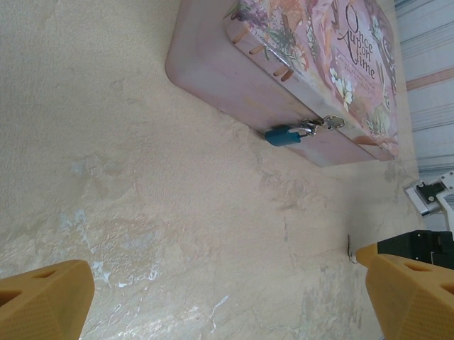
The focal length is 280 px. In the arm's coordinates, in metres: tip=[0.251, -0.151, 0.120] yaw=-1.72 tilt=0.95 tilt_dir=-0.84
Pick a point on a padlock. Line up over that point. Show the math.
Padlock: at (284, 134)
Spot straight below the gripper: (111, 249)
Offset right in the image ≈ 0.133 m
Offset up in the image ≈ 0.098 m
Image right, in the arm's axes = (cos(yaw), sin(yaw)) = (cos(-1.72), sin(-1.72)) = (-0.149, -0.989)
Image up, in the arm's axes = (-sin(yaw), cos(yaw)) = (0.989, -0.149)
Move = offset right × image right + offset up × image up = 0.133 × (-0.149, -0.989) + 0.098 × (0.989, -0.149) = (0.077, -0.146) m
Goal = tip + move = (0.251, -0.151) + (0.077, -0.146) = (0.328, -0.297) m
Distance to move = √(0.077² + (-0.146)²) = 0.165 m
Lined up already (within 0.02 m)? 0.165 ≥ 0.02, so no
